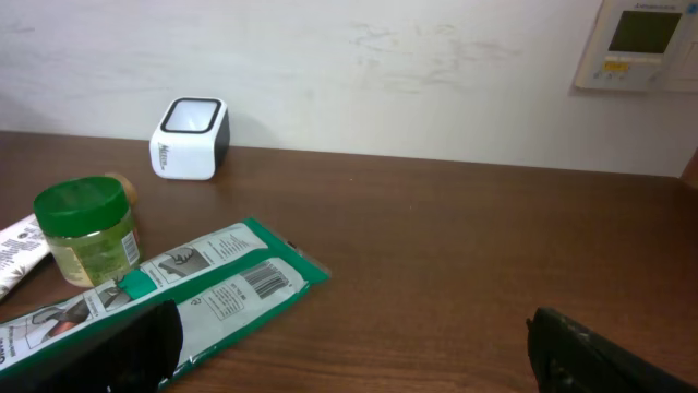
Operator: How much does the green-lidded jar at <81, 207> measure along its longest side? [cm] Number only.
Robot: 9.6
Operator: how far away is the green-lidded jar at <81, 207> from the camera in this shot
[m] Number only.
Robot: 0.286
